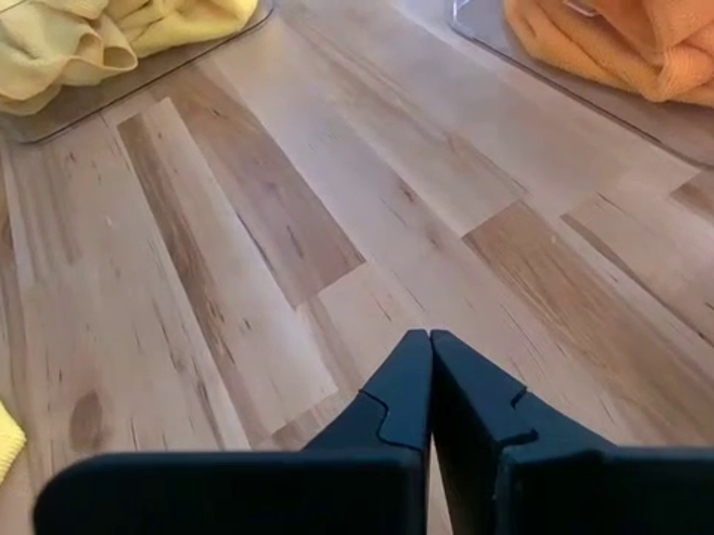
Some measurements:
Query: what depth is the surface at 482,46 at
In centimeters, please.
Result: 31.6
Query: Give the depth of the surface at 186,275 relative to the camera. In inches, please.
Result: 10.7
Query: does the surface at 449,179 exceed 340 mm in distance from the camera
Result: no
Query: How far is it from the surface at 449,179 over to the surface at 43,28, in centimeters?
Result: 30.7
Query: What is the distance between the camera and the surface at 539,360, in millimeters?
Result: 195
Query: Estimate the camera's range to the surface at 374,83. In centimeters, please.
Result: 32.3
